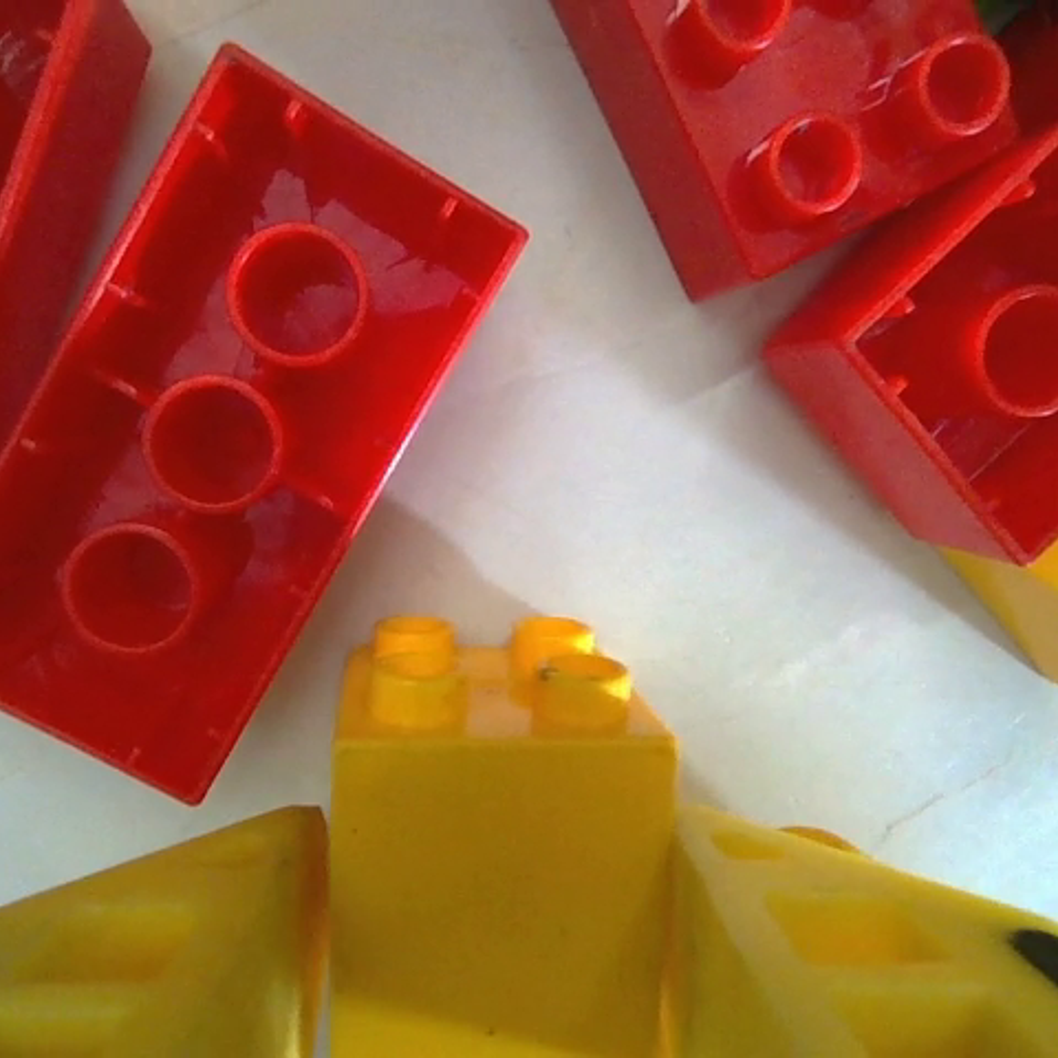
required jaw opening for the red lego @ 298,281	3 cm
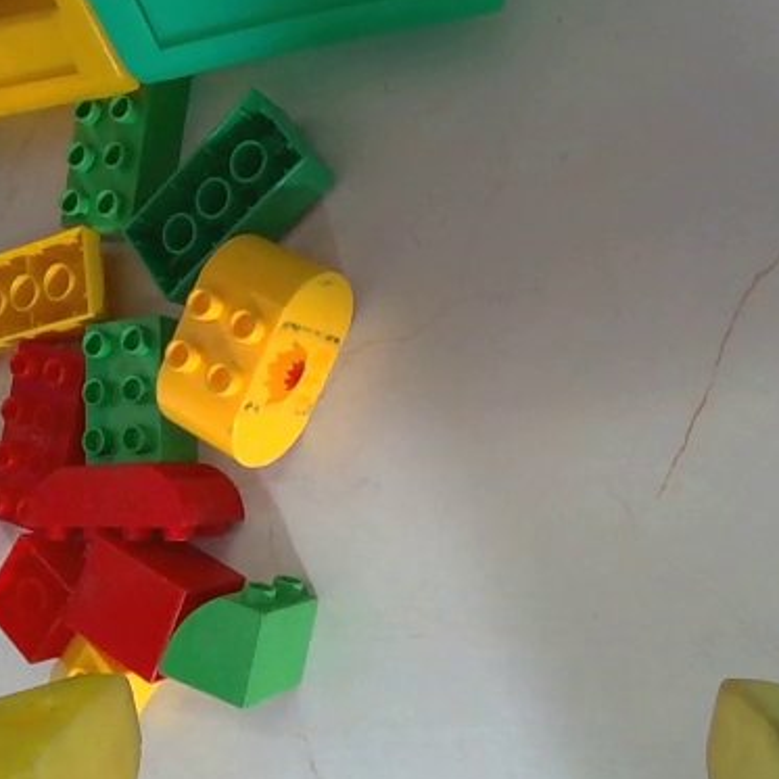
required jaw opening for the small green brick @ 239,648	4 cm
